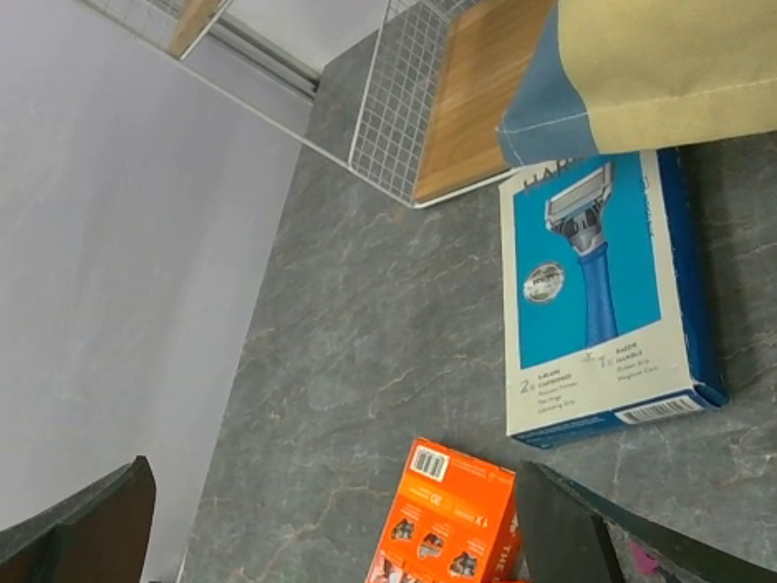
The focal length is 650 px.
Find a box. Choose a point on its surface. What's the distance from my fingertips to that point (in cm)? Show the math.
Where the fingertips would meet: at (333, 478), depth ~ 14.9 cm
Box: at (603, 303), depth ~ 36.0 cm
Forward = object depth - fingertip depth = 36.0 - 14.9 = 21.1 cm
Right of the fingertips ~ 14.8 cm
Down from the fingertips ~ -6.7 cm
Total distance = sqrt(forward**2 + right**2 + down**2) = sqrt(21.1**2 + 14.8**2 + (-6.7)**2) = 26.6 cm
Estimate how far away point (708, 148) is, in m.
0.369
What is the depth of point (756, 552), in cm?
29.3
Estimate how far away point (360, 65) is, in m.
0.781
